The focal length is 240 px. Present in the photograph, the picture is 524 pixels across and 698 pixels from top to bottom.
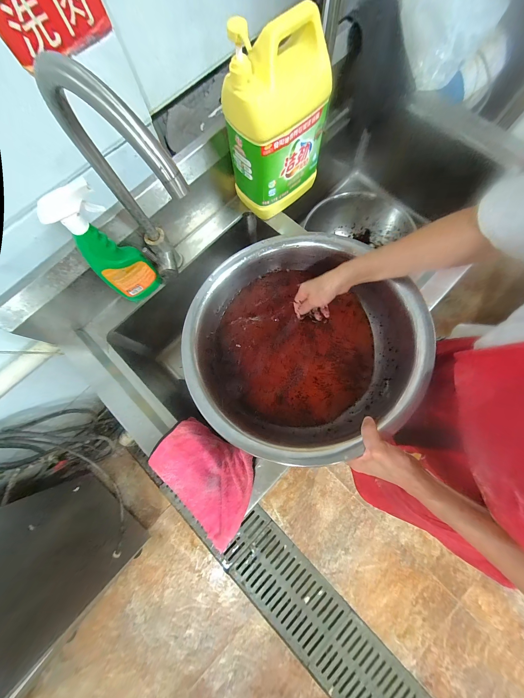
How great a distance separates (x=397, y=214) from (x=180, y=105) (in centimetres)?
67.8

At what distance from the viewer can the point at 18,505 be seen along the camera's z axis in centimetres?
84.0

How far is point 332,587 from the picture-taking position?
1.143 m

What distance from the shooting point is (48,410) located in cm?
94.8

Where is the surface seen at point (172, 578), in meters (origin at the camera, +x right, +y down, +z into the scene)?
(-0.441, 1.138, 1.194)

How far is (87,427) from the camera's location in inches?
48.20

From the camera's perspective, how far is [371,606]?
1132mm

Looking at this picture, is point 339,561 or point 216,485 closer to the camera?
point 216,485

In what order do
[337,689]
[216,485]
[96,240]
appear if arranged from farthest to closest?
[337,689] > [216,485] > [96,240]

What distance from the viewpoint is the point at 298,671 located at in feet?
3.622

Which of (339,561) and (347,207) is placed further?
(339,561)

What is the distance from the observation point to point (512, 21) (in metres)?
0.720

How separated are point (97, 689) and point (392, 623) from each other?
135.7cm

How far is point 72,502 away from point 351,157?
1725 mm

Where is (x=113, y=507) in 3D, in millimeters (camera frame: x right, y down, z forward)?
(-663, 708, 1077)

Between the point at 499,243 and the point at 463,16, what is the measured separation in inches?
32.41

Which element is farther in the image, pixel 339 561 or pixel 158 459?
pixel 339 561

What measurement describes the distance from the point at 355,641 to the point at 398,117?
212.2 cm

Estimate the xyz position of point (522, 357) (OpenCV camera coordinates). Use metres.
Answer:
(0.232, 0.008, 0.215)

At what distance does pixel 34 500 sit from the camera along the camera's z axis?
89.1 centimetres

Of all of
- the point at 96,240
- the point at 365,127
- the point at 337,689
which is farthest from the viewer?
the point at 337,689

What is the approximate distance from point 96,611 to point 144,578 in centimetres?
25.2

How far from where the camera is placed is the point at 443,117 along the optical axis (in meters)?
0.759
